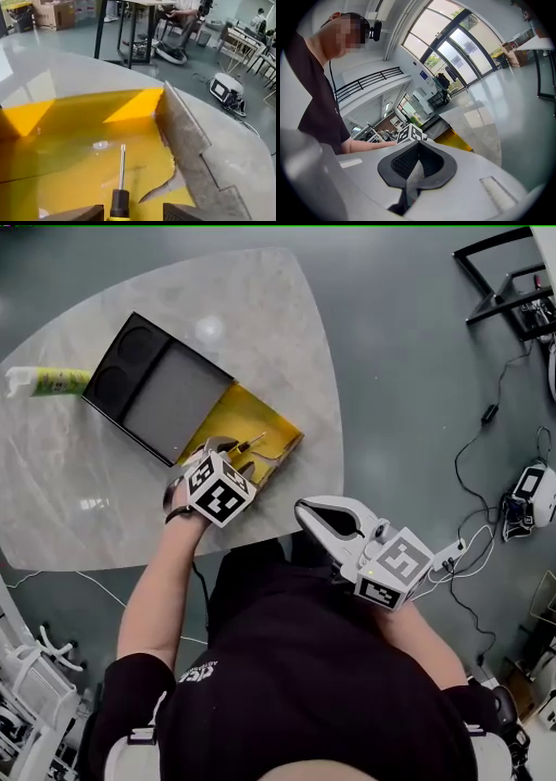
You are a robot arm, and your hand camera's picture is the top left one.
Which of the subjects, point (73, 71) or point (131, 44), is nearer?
point (73, 71)

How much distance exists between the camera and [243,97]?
1.693 metres

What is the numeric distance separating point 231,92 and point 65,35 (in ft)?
8.450

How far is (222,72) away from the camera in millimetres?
2065

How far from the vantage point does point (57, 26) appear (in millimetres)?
2300

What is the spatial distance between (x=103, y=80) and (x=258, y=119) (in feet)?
6.332

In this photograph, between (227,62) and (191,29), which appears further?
(227,62)

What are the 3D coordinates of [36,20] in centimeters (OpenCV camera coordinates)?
(-198.0, -188.6, 235.2)

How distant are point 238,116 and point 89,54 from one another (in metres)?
1.928

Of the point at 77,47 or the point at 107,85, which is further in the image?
the point at 77,47

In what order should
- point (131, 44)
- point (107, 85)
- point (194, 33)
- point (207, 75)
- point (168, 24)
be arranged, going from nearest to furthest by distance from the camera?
point (107, 85) → point (131, 44) → point (207, 75) → point (168, 24) → point (194, 33)

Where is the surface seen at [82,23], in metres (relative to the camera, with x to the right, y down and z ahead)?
(-1.109, -1.828, 2.703)

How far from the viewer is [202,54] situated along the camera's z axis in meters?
2.411

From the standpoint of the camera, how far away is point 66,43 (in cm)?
196.3

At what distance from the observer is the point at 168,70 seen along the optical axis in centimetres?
175.4

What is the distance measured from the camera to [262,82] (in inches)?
87.80

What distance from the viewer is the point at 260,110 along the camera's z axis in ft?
5.190

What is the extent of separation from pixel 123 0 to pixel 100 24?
442 millimetres

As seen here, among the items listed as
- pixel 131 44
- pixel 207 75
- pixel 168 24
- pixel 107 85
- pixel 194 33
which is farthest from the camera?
pixel 194 33

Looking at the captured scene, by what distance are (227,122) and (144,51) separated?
1.826m

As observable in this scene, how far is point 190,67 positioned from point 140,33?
106.4cm

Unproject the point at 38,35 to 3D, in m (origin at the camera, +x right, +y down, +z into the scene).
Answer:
(-1.707, -1.373, 2.137)

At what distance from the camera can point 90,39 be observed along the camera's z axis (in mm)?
2125
